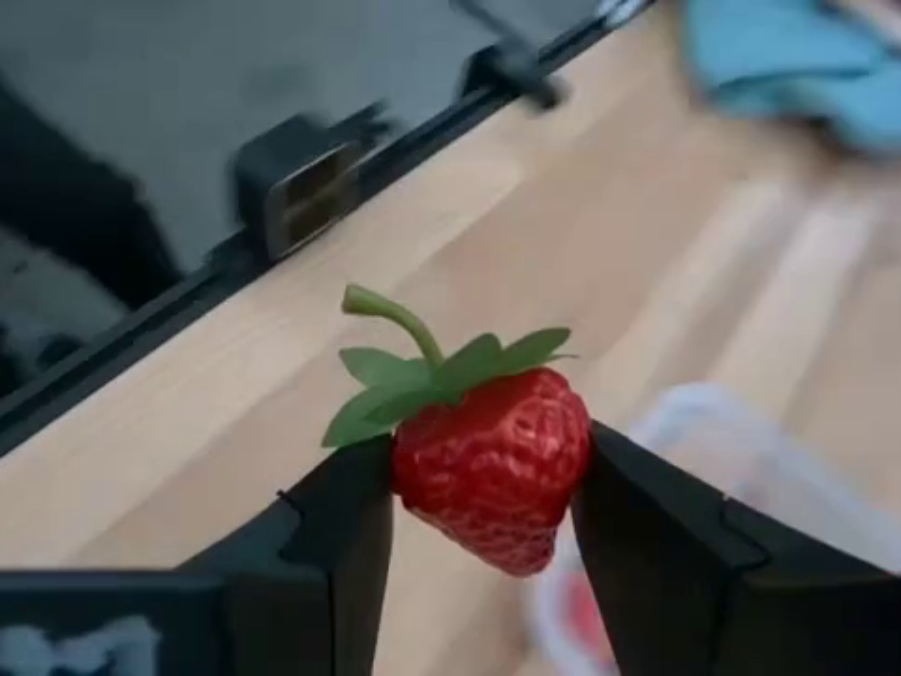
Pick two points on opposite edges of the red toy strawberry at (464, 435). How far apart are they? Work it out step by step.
Physical size ≈ 4.2 cm
Edge pixels: (340, 410), (586, 461)
Size in the image = √((586 - 340)² + (461 - 410)²) = 251 px
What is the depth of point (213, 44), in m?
1.24
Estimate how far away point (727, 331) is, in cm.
31.6
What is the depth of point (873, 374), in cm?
32.5
